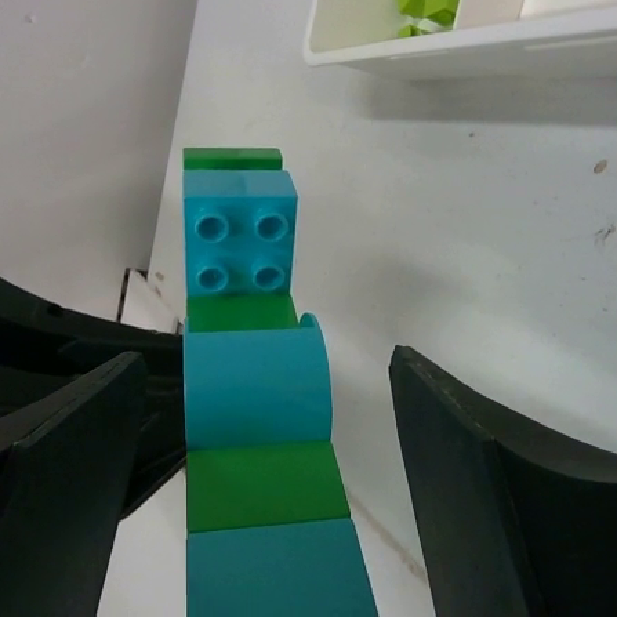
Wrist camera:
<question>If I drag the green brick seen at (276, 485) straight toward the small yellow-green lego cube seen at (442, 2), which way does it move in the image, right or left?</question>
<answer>right</answer>
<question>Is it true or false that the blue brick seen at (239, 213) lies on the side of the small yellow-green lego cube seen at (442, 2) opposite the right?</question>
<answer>true</answer>
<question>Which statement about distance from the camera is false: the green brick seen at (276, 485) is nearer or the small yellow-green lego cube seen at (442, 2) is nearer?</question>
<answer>the small yellow-green lego cube is nearer</answer>
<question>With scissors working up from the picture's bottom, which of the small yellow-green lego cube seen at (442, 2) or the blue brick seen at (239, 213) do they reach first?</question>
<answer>the blue brick</answer>
